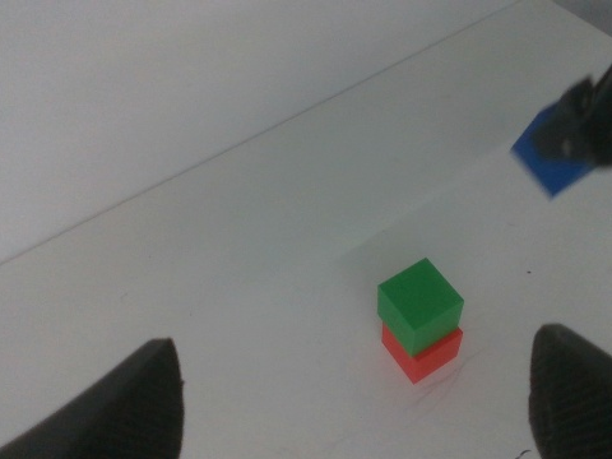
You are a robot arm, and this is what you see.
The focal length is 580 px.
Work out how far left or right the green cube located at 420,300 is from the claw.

0.057 m right

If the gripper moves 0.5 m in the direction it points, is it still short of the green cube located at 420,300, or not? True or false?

false

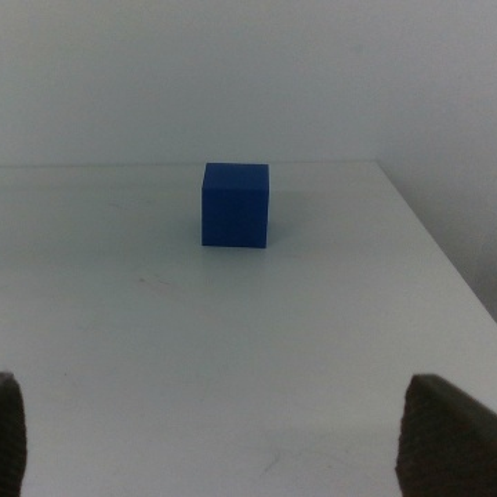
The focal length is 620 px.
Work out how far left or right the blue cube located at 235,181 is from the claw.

0.034 m right

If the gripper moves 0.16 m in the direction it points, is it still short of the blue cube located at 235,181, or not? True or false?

true

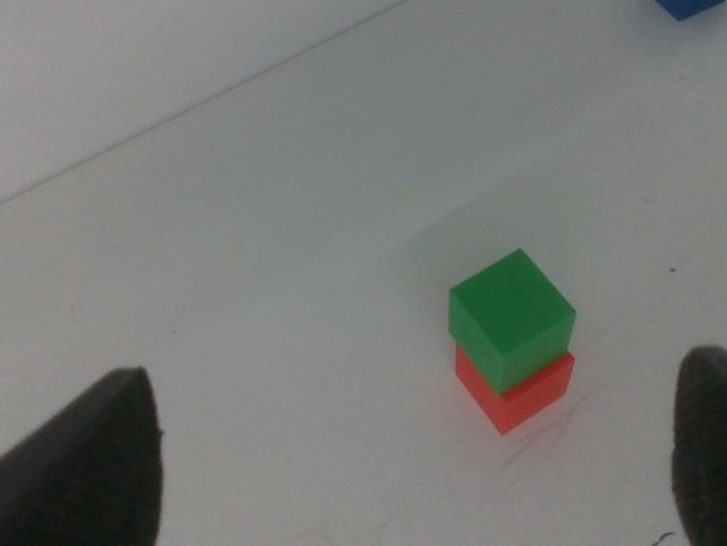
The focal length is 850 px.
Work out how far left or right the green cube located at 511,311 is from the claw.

0.057 m right

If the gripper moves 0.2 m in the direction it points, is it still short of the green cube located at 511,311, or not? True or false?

true

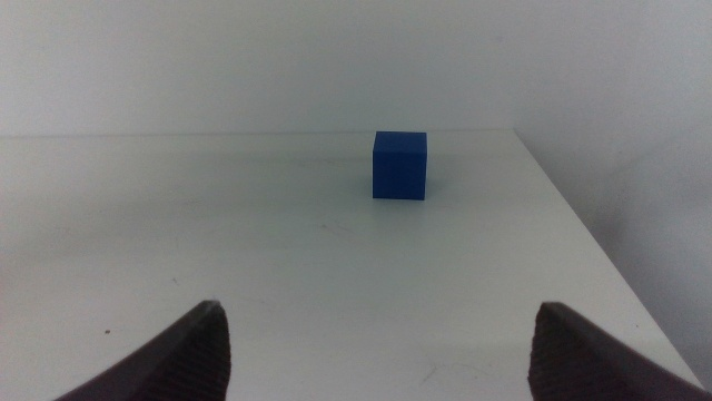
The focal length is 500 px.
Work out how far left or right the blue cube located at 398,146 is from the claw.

0.034 m right

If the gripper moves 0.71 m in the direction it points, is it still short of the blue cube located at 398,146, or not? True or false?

false

